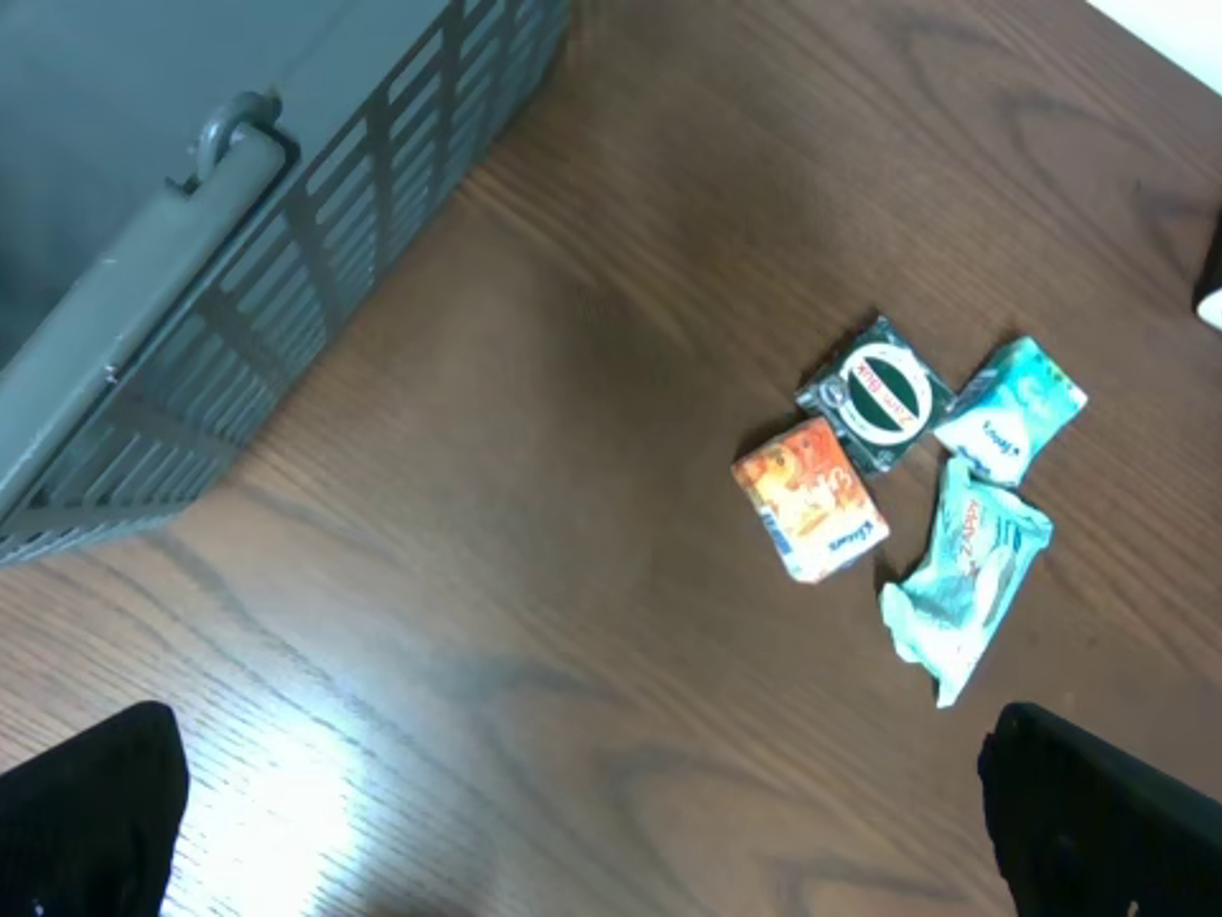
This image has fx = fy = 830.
The estimated width of the package @ 800,480 is 5.4 centimetres.
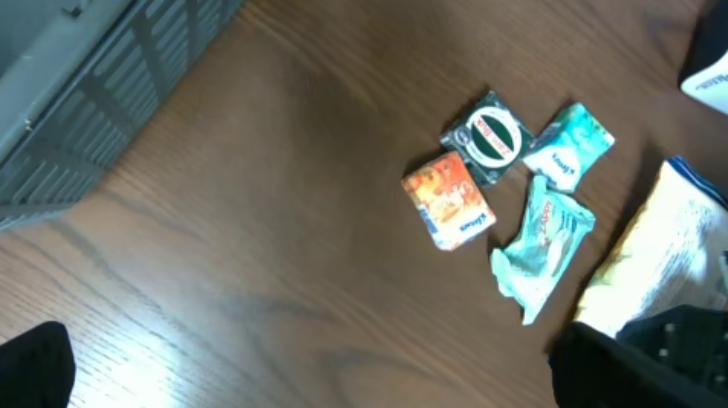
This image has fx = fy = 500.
The estimated width of the snack bag @ 574,142 is 7.0 centimetres.
